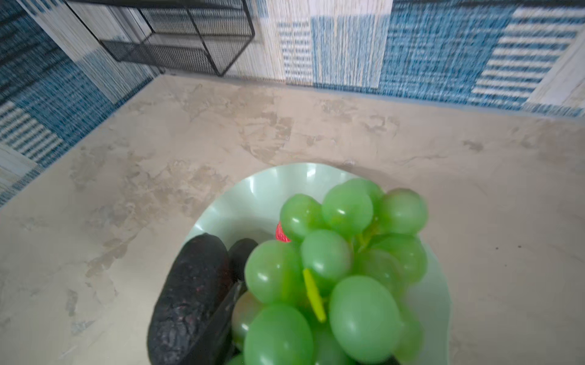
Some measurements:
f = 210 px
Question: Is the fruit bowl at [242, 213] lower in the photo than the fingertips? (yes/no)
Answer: No.

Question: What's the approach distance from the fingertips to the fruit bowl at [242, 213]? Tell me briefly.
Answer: 133 mm from the fingertips.

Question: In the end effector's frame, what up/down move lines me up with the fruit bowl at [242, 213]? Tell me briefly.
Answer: Move 51 mm down.

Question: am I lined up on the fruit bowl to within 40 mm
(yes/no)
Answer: no

